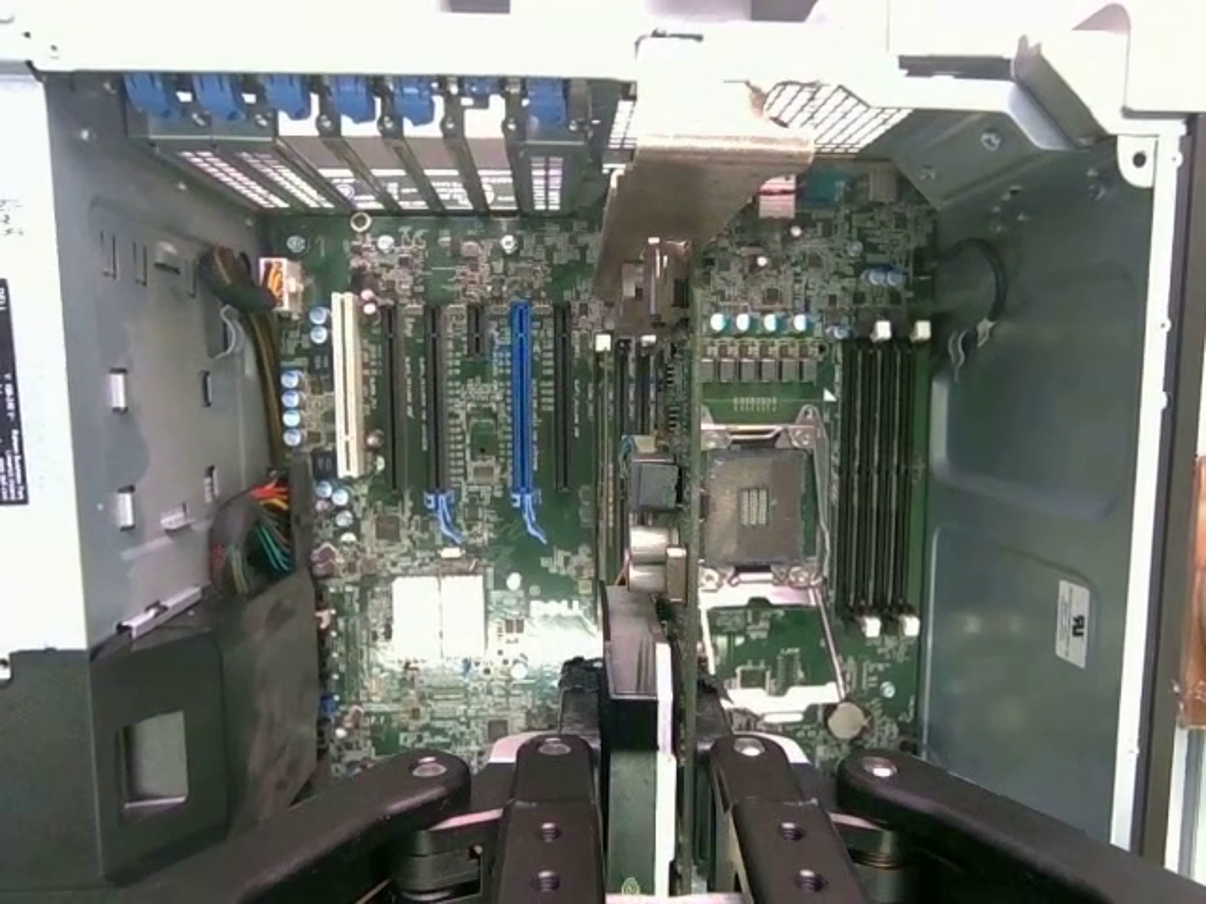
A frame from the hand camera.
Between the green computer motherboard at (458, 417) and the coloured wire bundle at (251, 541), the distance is 10.8 cm.
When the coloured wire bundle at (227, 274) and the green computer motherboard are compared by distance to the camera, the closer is the coloured wire bundle.
